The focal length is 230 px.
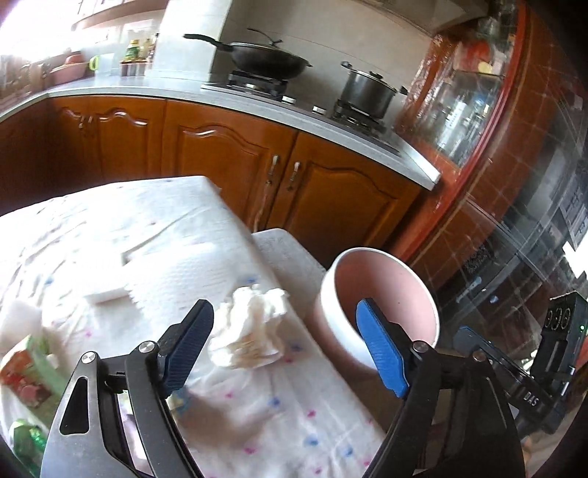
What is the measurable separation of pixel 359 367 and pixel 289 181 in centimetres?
60.1

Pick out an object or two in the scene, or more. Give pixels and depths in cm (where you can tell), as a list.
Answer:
- wok (268, 63): 63.7 cm
- crumpled white tissue (250, 327): 17.6 cm
- dotted tablecloth (147, 257)
- steel pot (368, 92): 67.9 cm
- glass-fronted cabinet (461, 116)

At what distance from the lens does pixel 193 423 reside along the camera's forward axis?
13.6 cm

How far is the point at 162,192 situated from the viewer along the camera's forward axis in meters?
0.327

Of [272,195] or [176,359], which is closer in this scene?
[176,359]

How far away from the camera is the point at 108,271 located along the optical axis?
0.207 m

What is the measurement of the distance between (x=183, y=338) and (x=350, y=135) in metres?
0.679

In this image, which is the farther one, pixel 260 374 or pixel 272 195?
pixel 272 195

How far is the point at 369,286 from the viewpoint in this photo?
1.304 ft

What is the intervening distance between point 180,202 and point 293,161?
44.5cm

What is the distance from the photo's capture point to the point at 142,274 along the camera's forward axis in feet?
0.597

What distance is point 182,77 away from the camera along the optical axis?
2.462 feet

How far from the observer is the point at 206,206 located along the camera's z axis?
1.098 ft

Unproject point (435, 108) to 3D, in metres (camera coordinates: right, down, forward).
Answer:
(0.713, -0.621, 0.745)

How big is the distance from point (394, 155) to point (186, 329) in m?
0.752

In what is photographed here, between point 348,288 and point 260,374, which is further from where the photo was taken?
point 348,288

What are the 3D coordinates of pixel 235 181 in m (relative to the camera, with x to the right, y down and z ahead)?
(-0.164, -0.206, 0.746)

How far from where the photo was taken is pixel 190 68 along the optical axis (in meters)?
0.726
